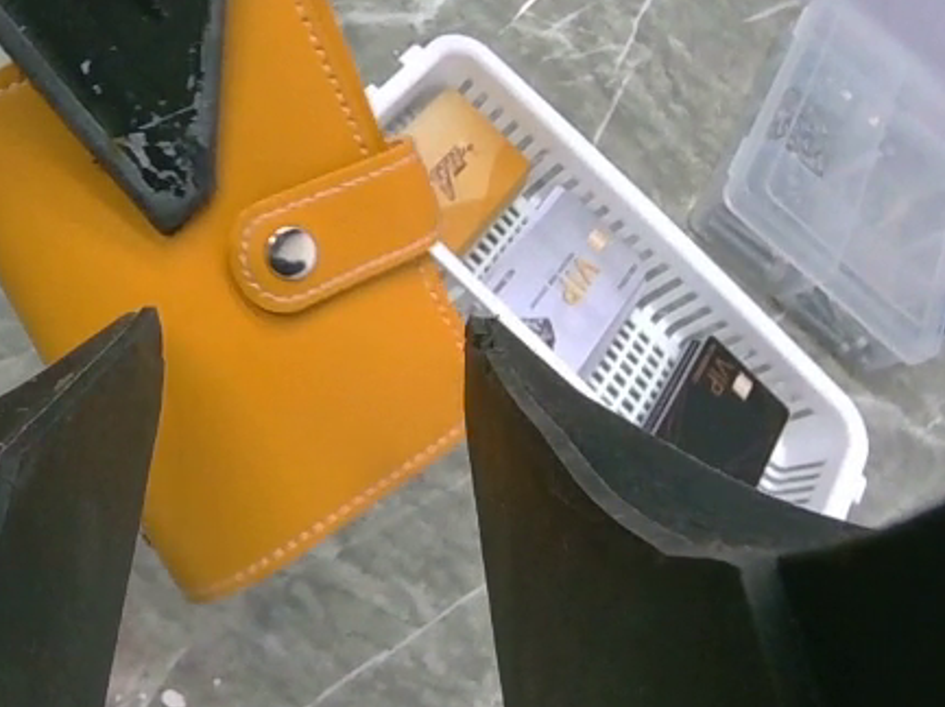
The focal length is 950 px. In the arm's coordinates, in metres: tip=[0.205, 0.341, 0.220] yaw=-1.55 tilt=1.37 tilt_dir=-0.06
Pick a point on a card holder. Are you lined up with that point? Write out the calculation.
Card holder: pixel (295, 291)
Spot straight below the gripper: (243, 398)
Error right in the picture ≈ 0.005 m
Error up in the picture ≈ 0.017 m
Picture right, in the arm's axes = (cos(yaw), sin(yaw)) = (cos(-1.55), sin(-1.55)) = (0.021, -1.000)
Picture up, in the arm's axes = (-sin(yaw), cos(yaw)) = (1.000, 0.021)
Move = error right × picture right + error up × picture up = 0.005 × (0.021, -1.000) + 0.017 × (1.000, 0.021) = (0.017, -0.005) m
New position = tip + move = (0.205, 0.341) + (0.017, -0.005) = (0.222, 0.336) m
Distance to move = √(0.017² + (-0.005)²) = 0.018 m
Lined up (within 0.02 m)? 0.018 < 0.02, so yes
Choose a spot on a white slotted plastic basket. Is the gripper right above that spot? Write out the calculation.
White slotted plastic basket: pixel (688, 306)
Spot straight below the gripper: (243, 398)
Error right in the picture ≈ 0.257 m
Error up in the picture ≈ 0.117 m
Picture right, in the arm's axes = (cos(yaw), sin(yaw)) = (cos(-1.55), sin(-1.55)) = (0.021, -1.000)
Picture up, in the arm's axes = (-sin(yaw), cos(yaw)) = (1.000, 0.021)
Move = error right × picture right + error up × picture up = 0.257 × (0.021, -1.000) + 0.117 × (1.000, 0.021) = (0.122, -0.255) m
New position = tip + move = (0.205, 0.341) + (0.122, -0.255) = (0.327, 0.086) m
Distance to move = √(0.122² + (-0.255)²) = 0.283 m
Lined up (within 0.02 m)? 0.283 ≥ 0.02, so no
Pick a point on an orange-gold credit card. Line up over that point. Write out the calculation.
Orange-gold credit card: pixel (476, 164)
Spot straight below the gripper: (243, 398)
Error right in the picture ≈ 0.149 m
Error up in the picture ≈ 0.172 m
Picture right, in the arm's axes = (cos(yaw), sin(yaw)) = (cos(-1.55), sin(-1.55)) = (0.021, -1.000)
Picture up, in the arm's axes = (-sin(yaw), cos(yaw)) = (1.000, 0.021)
Move = error right × picture right + error up × picture up = 0.149 × (0.021, -1.000) + 0.172 × (1.000, 0.021) = (0.175, -0.145) m
New position = tip + move = (0.205, 0.341) + (0.175, -0.145) = (0.380, 0.196) m
Distance to move = √(0.175² + (-0.145)²) = 0.227 m
Already lined up (within 0.02 m)? 0.227 ≥ 0.02, so no
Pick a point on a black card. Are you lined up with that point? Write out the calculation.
Black card: pixel (721, 415)
Spot straight below the gripper: (243, 398)
Error right in the picture ≈ 0.270 m
Error up in the picture ≈ 0.067 m
Picture right, in the arm's axes = (cos(yaw), sin(yaw)) = (cos(-1.55), sin(-1.55)) = (0.021, -1.000)
Picture up, in the arm's axes = (-sin(yaw), cos(yaw)) = (1.000, 0.021)
Move = error right × picture right + error up × picture up = 0.270 × (0.021, -1.000) + 0.067 × (1.000, 0.021) = (0.073, -0.269) m
New position = tip + move = (0.205, 0.341) + (0.073, -0.269) = (0.278, 0.072) m
Distance to move = √(0.073² + (-0.269)²) = 0.279 m
Lined up (within 0.02 m)? 0.279 ≥ 0.02, so no
